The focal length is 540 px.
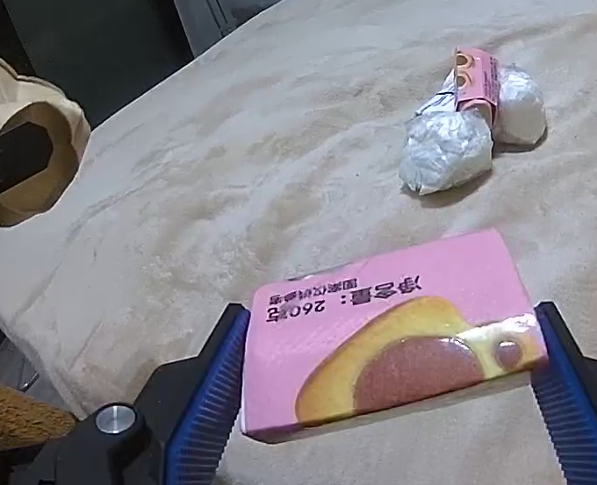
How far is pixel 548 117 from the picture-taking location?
0.357m

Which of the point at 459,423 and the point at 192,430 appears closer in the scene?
the point at 192,430

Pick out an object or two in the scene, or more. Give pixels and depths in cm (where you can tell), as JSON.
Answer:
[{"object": "white wad", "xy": [521, 110], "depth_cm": 33.4}, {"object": "flat pink snack box", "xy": [383, 338], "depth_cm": 10.2}, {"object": "crumpled clear plastic wad", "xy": [447, 153]}, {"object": "small pink carton", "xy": [475, 79], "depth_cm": 34.1}]

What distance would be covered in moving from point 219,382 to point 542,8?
1.931ft

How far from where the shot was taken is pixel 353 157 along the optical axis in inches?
16.53

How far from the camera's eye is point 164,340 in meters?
0.361

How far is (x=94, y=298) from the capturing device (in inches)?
16.50

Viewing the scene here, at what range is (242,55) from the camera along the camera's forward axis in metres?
0.747

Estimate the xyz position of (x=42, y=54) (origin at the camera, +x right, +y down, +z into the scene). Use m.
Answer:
(-0.767, -0.515, 1.382)

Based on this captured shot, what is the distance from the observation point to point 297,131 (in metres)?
0.480

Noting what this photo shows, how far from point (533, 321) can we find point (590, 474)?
0.034 m

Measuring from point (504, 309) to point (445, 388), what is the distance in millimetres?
20

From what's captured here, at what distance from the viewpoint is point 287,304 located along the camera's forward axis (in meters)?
0.116

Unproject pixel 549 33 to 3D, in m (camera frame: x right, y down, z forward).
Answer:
(0.232, -0.195, 0.439)

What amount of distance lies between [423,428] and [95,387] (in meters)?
0.246

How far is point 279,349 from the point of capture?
10.9 cm

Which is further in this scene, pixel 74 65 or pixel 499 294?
pixel 74 65

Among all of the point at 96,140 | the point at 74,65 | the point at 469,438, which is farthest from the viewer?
the point at 74,65
